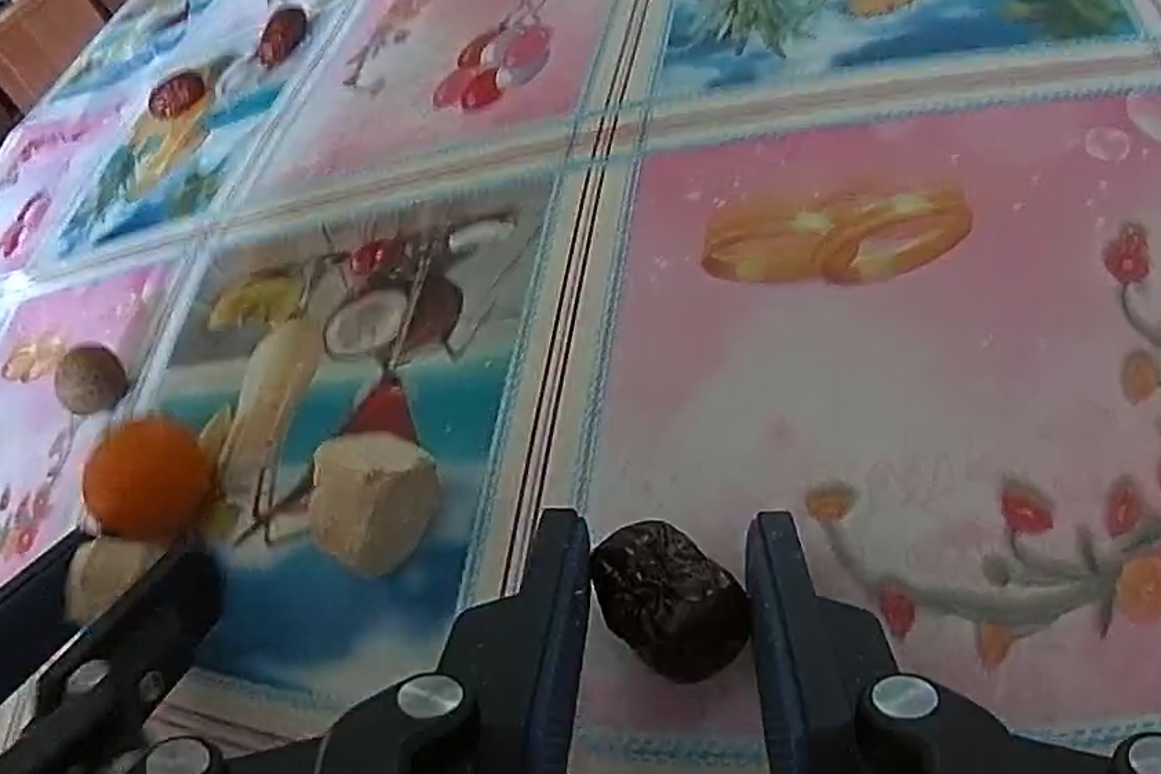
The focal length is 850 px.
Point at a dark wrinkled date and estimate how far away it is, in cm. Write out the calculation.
Location: (670, 600)
Endpoints: (600, 542), (735, 660)
Span in the image = sqrt((735 - 600)**2 + (660 - 542)**2) = 179 px
Actual span ~ 2.6 cm
Distance = focal length * actual span / span in the image = 850 * 2.6 / 179 = 12.3 cm
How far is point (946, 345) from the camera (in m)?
0.143
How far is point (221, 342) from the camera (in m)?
0.214
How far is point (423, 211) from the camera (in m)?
0.215
